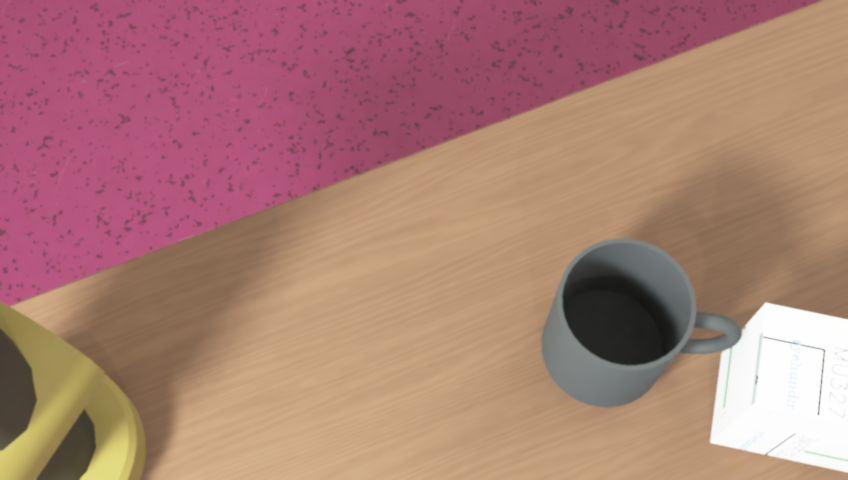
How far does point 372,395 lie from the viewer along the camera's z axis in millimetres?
761

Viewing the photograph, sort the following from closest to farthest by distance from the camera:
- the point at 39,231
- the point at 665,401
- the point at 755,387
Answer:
the point at 755,387
the point at 665,401
the point at 39,231

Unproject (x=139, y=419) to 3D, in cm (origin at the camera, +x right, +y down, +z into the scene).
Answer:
(-18.3, 11.5, 74.4)

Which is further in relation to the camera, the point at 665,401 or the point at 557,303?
the point at 665,401

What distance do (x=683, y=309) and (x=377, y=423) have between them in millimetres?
209

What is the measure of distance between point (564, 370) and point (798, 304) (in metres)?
0.179

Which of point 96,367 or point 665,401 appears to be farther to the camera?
point 665,401

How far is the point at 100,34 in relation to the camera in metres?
1.802

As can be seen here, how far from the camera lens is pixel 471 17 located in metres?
1.820

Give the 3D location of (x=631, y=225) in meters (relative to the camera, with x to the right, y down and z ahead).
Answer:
(0.144, -0.010, 0.808)

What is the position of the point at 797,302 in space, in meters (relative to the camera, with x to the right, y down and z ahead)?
(0.254, 0.042, 0.788)

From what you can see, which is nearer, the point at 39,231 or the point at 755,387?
the point at 755,387

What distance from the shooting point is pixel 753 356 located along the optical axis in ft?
2.233

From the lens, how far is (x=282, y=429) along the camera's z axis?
2.469 ft

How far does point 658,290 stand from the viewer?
2.435 feet

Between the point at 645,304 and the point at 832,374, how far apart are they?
5.74 inches

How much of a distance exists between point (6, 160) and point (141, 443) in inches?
43.71

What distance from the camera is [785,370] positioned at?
0.662 metres

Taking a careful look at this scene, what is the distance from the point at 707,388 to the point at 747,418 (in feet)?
0.269

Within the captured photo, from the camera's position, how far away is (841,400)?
0.656 m

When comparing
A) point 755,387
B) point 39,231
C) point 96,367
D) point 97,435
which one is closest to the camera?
point 96,367

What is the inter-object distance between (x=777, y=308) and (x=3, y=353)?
42.4 centimetres

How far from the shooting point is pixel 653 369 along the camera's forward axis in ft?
2.241
